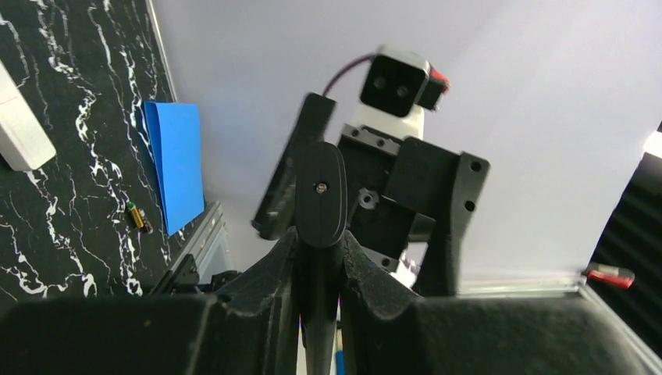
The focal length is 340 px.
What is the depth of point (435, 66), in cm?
64.2
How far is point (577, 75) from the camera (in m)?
0.630
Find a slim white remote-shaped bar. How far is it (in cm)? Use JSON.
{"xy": [26, 146], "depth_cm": 30.6}
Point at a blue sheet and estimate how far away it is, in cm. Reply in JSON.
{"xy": [171, 117], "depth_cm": 58.2}
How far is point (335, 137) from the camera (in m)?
0.718
